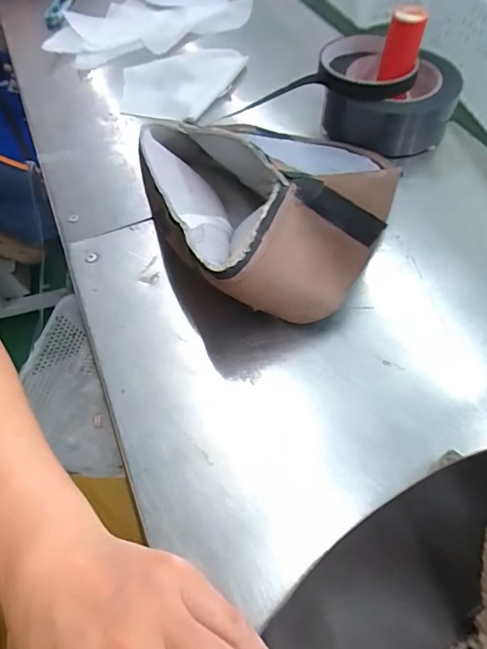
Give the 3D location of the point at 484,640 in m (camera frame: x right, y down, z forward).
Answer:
(0.096, 0.126, 0.167)

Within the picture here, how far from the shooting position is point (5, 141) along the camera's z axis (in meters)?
0.780

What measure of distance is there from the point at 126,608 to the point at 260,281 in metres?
0.170

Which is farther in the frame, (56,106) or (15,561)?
(56,106)

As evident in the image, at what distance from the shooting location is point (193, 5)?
59.1 centimetres

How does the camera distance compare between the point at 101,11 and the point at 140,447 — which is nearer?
the point at 140,447

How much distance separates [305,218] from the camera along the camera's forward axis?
282 mm

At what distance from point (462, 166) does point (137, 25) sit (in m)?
0.470

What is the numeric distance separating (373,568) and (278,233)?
18.9 cm

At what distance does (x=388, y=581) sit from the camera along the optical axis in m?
0.196

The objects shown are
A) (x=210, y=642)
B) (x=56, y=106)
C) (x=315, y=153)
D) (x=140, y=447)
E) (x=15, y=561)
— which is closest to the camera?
(x=210, y=642)

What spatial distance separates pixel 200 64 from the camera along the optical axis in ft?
1.550

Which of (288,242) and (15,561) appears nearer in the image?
(15,561)

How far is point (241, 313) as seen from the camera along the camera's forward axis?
0.983 ft

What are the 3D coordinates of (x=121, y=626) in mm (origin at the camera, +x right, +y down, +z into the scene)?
(-47, 117, 162)

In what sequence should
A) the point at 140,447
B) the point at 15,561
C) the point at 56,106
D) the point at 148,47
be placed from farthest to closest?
the point at 148,47
the point at 56,106
the point at 140,447
the point at 15,561

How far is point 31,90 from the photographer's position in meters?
0.486

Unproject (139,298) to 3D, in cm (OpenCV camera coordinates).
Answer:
(-8.0, -2.0, 32.2)

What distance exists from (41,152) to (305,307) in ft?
1.099

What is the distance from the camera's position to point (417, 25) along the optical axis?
0.352m

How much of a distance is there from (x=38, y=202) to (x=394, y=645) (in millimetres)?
911

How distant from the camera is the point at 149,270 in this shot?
335 mm

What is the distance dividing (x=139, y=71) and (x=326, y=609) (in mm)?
543
